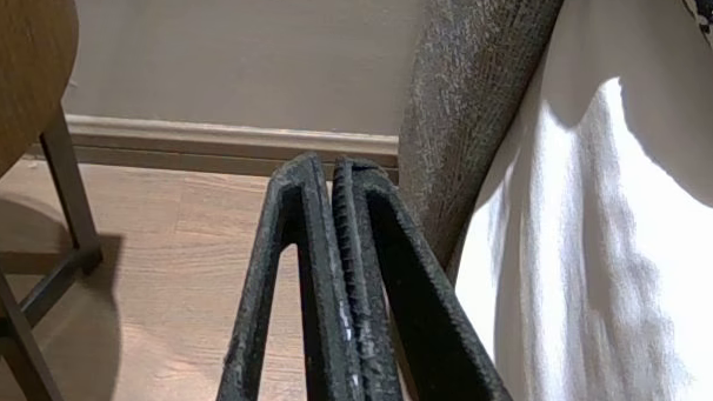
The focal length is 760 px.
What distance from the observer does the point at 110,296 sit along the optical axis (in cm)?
120.1

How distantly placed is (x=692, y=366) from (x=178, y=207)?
109.2 cm

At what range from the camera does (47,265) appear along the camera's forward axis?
115.0 centimetres

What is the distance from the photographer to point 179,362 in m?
1.15

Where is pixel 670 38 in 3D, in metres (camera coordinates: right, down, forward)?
(0.140, -0.074, 0.368)

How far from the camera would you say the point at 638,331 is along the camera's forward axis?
349mm

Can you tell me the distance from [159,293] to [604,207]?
0.95 m

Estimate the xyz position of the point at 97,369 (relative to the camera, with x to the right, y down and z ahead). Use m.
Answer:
(-0.397, 0.260, 1.118)

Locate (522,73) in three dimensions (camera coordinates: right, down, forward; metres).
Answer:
(0.097, -0.076, 0.471)

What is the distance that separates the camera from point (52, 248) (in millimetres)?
1168

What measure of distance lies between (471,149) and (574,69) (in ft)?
0.44

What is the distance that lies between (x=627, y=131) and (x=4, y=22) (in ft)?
1.06

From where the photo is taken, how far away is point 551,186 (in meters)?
0.43

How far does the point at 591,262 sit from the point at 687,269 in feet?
0.22

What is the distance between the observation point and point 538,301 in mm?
435

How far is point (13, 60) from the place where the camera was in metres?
0.41

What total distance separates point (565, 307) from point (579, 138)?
0.289 feet

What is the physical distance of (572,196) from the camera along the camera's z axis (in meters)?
0.41
